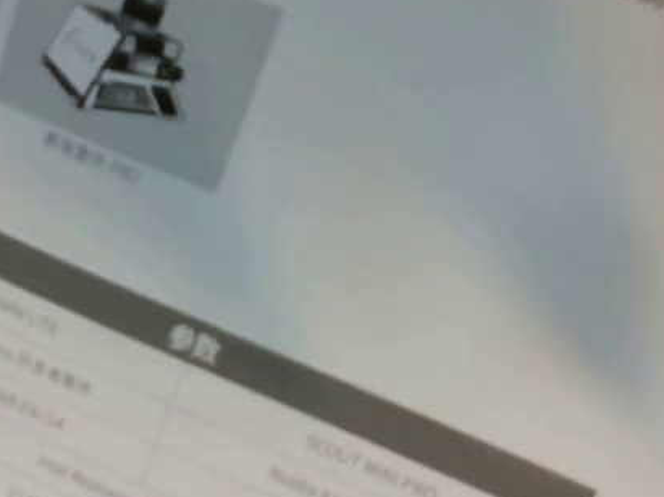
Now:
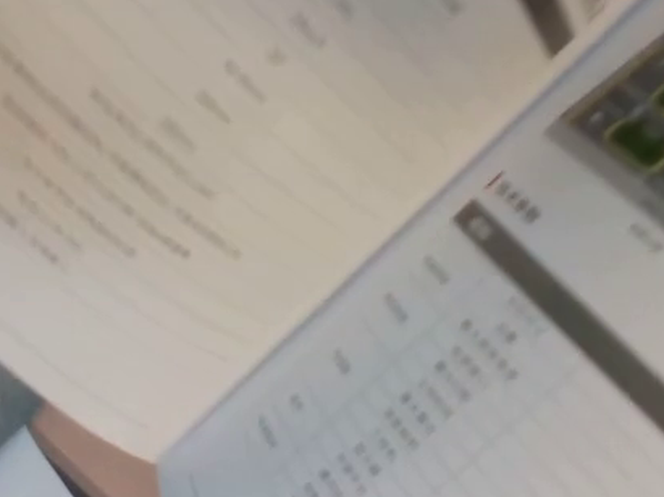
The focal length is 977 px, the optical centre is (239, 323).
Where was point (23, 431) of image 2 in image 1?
out of view
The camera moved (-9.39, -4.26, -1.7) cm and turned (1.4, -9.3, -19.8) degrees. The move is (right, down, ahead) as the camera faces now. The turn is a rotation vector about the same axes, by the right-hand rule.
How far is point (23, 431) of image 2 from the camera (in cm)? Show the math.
Same point in image 1: out of view, so can't triangulate
Estimated depth ≈ 31.9 cm
